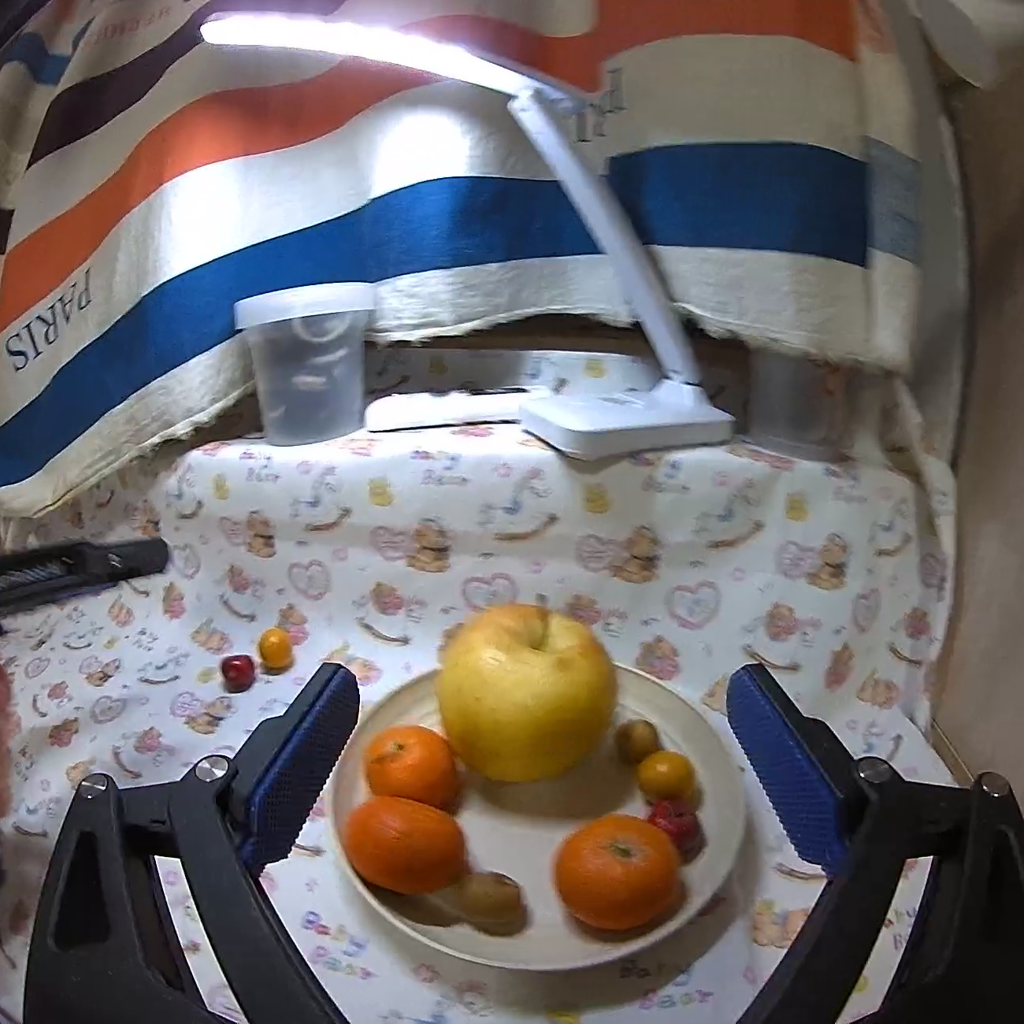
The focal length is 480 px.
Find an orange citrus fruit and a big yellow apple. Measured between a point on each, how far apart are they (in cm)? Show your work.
Orange citrus fruit: at (409, 762), depth ~ 19.3 cm
Big yellow apple: at (528, 684), depth ~ 19.7 cm
Difference in the image plane ~ 6.6 cm
Depth difference = 19.7 - 19.3 = 0.4 cm
Straight-line distance = sqrt(difference in the image plane**2 + depth difference**2) = sqrt(6.6**2 + 0.4**2) = 6.6 cm
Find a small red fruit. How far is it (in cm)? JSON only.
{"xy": [672, 815], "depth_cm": 18.2}
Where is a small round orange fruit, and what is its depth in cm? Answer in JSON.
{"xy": [615, 873], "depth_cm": 14.0}
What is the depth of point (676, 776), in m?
0.20
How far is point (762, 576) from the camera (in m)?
0.29
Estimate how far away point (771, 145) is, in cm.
16.8
